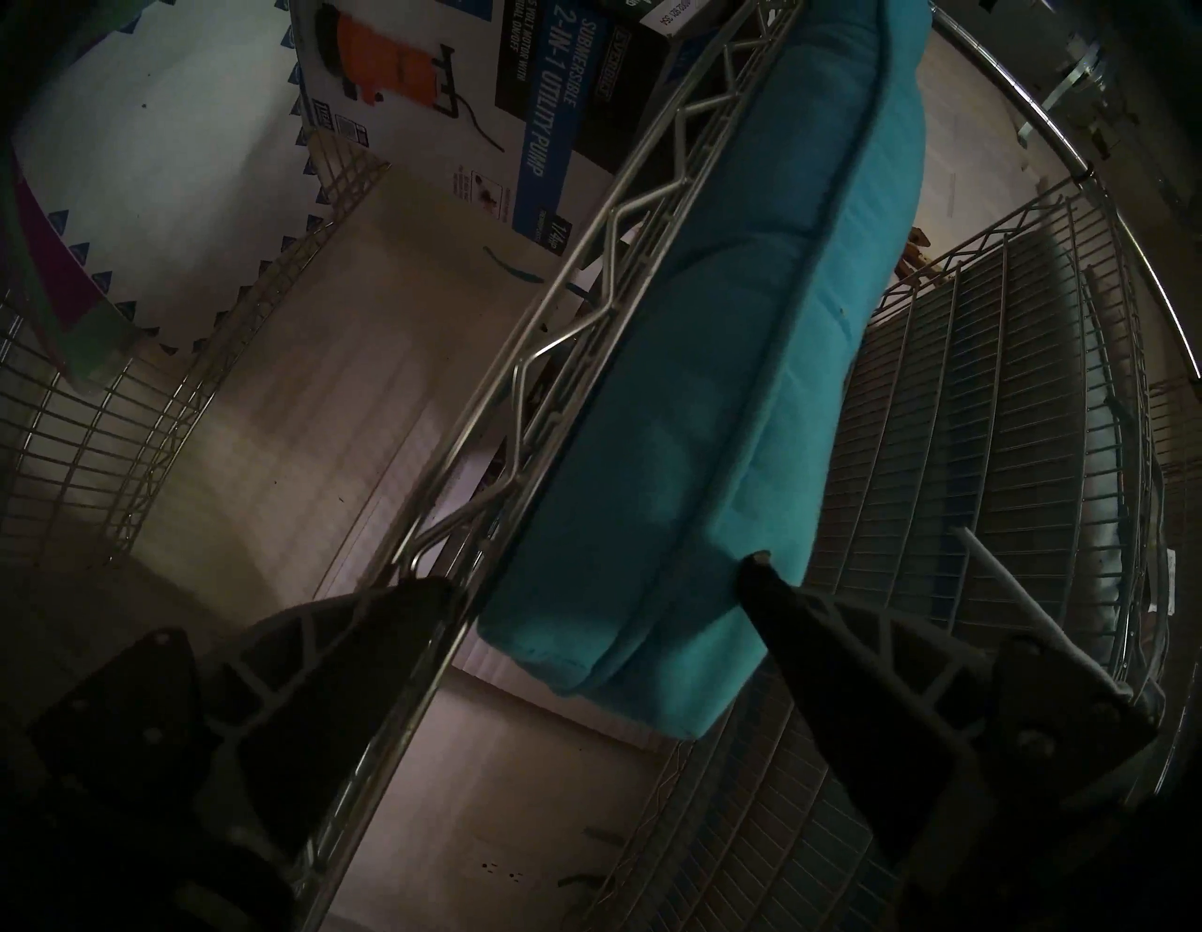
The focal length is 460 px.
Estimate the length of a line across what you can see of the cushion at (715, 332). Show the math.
True size ≈ 6.8 cm
Opposite edges: (646, 295), (842, 399)
Size in pixels = sqrt((842 - 646)^2 + (399 - 295)^2) = 222 px
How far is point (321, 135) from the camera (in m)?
0.422
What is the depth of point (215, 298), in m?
0.359
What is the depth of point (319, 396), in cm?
58.4
